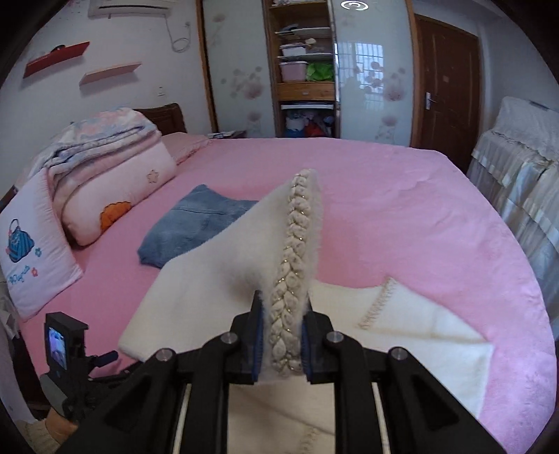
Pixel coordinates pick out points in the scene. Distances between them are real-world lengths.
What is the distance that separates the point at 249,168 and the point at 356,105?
139.3 centimetres

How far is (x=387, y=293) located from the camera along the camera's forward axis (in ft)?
1.111

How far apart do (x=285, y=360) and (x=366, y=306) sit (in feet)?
0.979

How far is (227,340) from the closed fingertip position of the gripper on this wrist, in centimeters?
5.9

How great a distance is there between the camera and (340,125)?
5.811 feet

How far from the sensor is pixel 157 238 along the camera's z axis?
1.606ft

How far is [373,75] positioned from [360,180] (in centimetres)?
146.4

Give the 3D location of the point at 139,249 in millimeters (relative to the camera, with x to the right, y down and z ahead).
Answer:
(-361, 23, 467)

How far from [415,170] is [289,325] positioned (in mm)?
1029

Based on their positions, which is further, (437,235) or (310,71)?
(310,71)

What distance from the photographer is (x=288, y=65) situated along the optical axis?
5.368 ft

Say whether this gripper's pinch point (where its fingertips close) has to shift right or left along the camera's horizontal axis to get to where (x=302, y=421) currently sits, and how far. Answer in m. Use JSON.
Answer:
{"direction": "right", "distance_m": 0.028}

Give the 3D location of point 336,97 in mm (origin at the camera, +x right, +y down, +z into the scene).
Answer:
(525, -1332, 1615)

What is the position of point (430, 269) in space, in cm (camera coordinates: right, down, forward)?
(32.4, 6.2, 37.7)

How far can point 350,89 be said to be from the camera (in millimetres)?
1509

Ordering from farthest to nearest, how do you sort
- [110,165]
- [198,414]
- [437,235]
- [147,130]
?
[147,130] > [110,165] > [437,235] > [198,414]

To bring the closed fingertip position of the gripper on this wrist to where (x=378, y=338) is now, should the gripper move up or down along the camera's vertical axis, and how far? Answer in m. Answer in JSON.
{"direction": "down", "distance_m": 0.116}

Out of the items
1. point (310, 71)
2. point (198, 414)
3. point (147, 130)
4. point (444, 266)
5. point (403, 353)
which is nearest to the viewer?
point (198, 414)

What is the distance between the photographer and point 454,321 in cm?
26.2

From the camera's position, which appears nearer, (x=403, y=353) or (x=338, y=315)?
(x=403, y=353)

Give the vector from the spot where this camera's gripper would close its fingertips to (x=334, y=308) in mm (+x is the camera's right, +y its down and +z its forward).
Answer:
(90, 79, 211)

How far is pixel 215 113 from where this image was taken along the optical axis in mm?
2033

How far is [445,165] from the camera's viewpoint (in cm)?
86.5

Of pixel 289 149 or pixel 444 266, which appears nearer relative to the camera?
pixel 444 266

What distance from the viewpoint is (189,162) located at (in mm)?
1181

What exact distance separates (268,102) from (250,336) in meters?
2.248

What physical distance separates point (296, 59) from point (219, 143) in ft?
4.254
